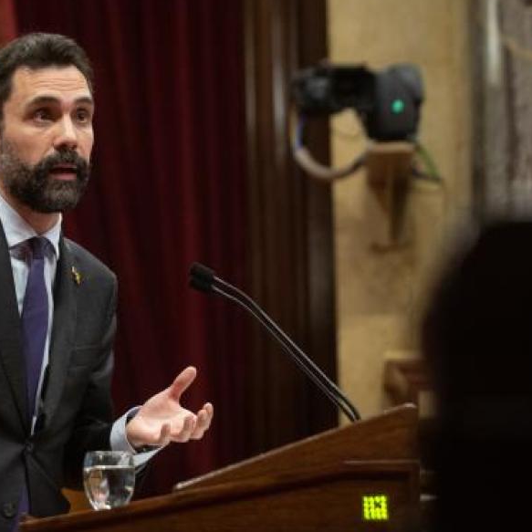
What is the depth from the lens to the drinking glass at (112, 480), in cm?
511.7
